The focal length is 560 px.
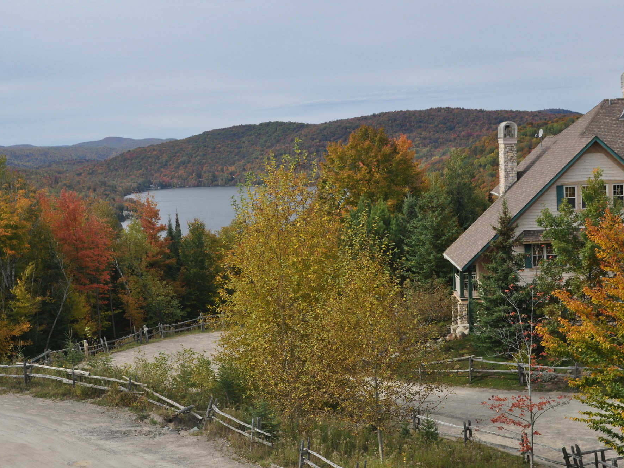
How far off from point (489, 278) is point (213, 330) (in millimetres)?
22828

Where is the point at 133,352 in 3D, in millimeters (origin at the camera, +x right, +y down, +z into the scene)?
(-11067, 7342, 34941)

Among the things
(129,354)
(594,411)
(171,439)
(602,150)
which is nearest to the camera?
(171,439)

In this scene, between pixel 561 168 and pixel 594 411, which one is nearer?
pixel 594 411

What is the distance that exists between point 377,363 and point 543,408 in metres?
8.87

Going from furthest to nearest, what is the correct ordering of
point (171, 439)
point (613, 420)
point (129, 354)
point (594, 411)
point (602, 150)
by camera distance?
point (129, 354) > point (602, 150) > point (594, 411) > point (171, 439) > point (613, 420)

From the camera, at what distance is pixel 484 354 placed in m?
26.1

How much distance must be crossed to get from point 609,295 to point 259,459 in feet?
42.4

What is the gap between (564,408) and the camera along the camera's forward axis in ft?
65.6

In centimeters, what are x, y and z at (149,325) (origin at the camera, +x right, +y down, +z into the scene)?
(-1517, 858, 5254)

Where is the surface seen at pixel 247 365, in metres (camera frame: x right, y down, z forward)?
(-2.21, 4.50, 19.16)

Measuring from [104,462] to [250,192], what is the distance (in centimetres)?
1159

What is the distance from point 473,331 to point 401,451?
11.5 meters

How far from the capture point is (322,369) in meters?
15.0

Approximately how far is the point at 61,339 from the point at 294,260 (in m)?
30.2

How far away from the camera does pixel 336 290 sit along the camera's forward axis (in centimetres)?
1775

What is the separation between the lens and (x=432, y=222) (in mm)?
33726

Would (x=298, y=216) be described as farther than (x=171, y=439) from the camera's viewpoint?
Yes

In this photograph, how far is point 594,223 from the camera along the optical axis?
20.3 metres

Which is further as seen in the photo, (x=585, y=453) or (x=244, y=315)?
(x=244, y=315)

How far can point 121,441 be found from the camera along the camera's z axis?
16109mm

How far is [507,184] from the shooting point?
33215 millimetres

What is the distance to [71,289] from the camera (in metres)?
44.4
